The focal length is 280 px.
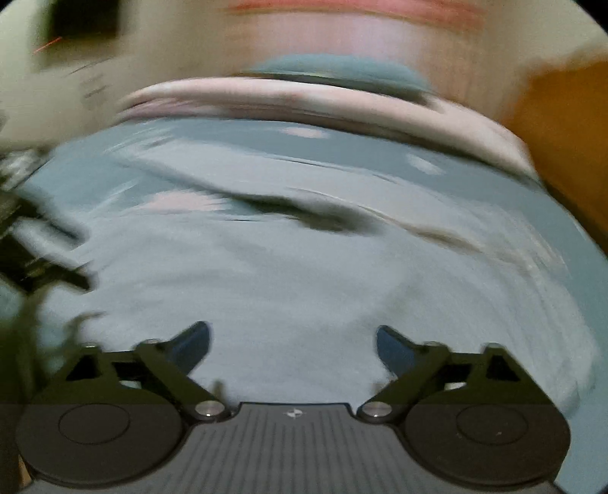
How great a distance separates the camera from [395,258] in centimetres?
27.6

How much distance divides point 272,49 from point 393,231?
8.629ft

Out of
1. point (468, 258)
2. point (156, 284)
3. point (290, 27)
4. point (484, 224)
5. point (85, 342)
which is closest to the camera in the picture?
point (85, 342)

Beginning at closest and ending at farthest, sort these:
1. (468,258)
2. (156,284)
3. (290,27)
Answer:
(156,284), (468,258), (290,27)

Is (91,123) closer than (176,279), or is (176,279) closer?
(176,279)

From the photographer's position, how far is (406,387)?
0.214ft

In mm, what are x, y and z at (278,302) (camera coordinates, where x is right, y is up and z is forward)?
(-14, -35, 229)

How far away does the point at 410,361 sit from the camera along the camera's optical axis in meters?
0.094

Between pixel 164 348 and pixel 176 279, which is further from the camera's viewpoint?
pixel 176 279

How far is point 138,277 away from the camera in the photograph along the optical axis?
0.798ft

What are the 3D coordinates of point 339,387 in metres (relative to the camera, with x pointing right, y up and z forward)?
(0.028, -0.083, 0.170)

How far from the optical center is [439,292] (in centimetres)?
23.9

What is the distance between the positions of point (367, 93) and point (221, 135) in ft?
1.734

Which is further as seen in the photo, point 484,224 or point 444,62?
point 444,62

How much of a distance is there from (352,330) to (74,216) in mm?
428

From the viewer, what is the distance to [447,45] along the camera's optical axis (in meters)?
1.562

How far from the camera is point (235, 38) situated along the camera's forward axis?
6.847 feet

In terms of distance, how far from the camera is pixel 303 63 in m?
0.922

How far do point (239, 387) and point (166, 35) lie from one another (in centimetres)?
277.1

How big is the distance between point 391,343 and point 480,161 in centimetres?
98.1

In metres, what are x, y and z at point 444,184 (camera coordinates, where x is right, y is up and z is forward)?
(0.326, 0.165, 0.541)

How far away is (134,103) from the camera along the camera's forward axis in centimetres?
116.8

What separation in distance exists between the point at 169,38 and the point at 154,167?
2.308m
